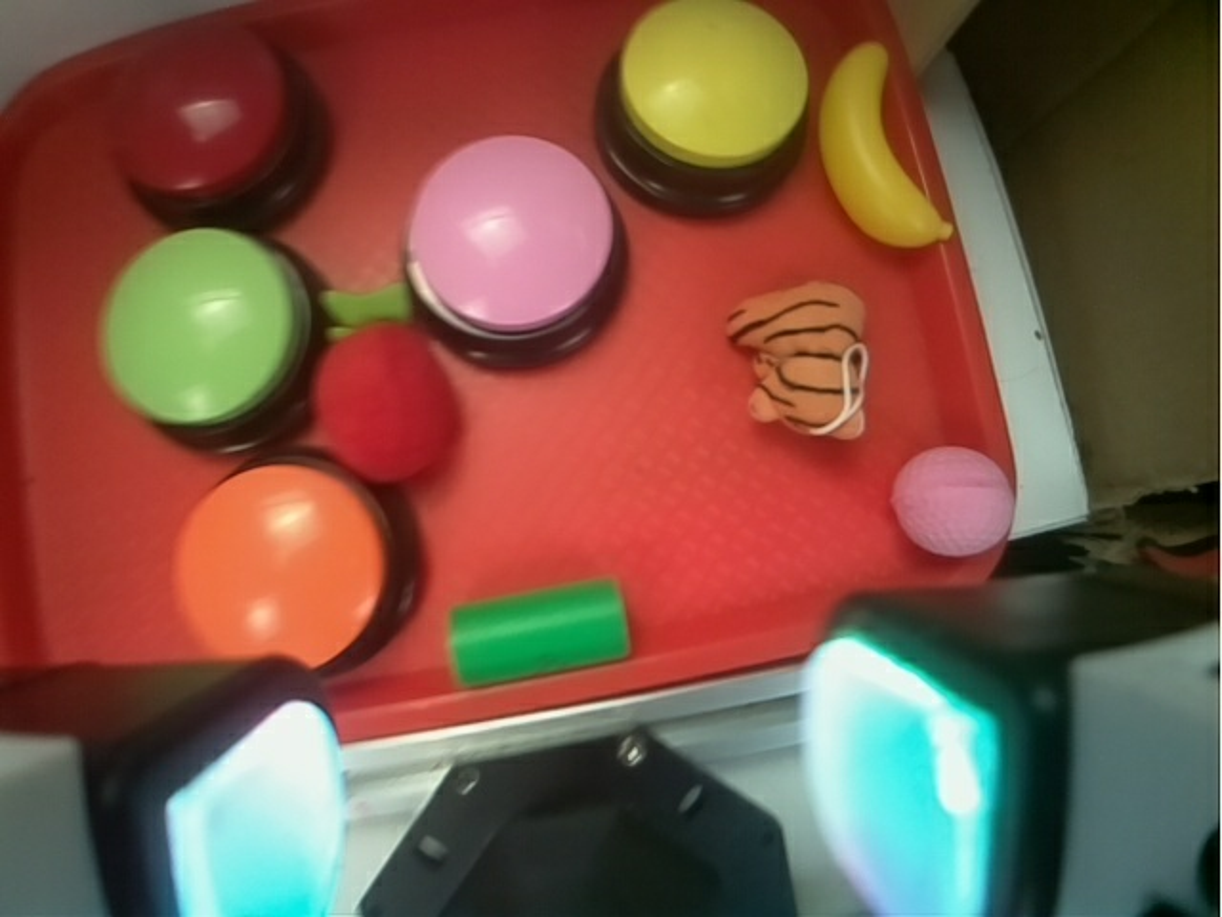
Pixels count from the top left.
Give your best guess for how wide the tiger toy is.
1. 95 mm
2. 44 mm
2

Looking at this photo, what's the depth of the tiger toy?
1. 347 mm
2. 737 mm
3. 238 mm
4. 506 mm
3

